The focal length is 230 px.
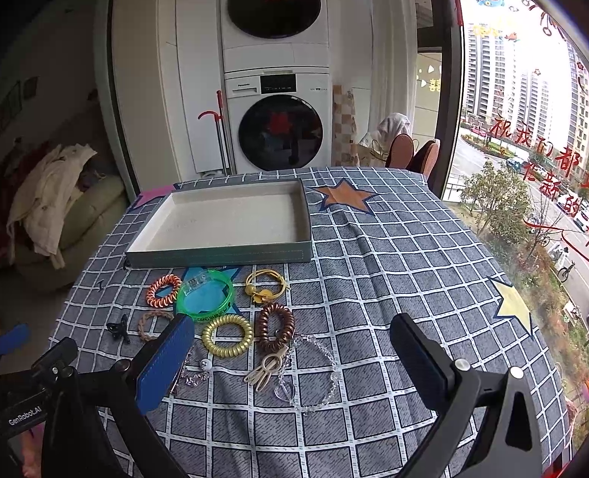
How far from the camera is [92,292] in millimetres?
271

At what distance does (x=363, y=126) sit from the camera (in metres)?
1.402

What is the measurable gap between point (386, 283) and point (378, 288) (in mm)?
14

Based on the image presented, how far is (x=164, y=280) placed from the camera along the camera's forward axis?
0.928 ft

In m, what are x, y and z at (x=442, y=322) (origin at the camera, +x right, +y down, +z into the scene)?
(0.178, 0.098, 0.224)

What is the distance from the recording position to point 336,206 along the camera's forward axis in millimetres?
421

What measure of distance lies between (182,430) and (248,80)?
1400 mm

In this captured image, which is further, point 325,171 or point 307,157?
point 307,157

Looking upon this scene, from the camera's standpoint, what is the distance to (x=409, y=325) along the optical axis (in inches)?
3.33

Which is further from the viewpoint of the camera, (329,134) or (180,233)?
(329,134)

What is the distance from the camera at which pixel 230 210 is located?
1.413ft

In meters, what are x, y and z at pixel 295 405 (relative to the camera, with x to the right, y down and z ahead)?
(0.001, 0.148, 0.168)

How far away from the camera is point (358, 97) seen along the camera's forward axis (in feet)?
4.230

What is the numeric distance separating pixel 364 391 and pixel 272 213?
0.327m

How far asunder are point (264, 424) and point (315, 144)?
55.21 inches

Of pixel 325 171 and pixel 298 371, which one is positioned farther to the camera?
pixel 325 171

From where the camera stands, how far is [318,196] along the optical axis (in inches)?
17.91

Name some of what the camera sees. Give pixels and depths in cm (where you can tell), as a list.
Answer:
- clear bead necklace (316, 369)
- desk (391, 264): 30.5 cm
- tall window (523, 124)
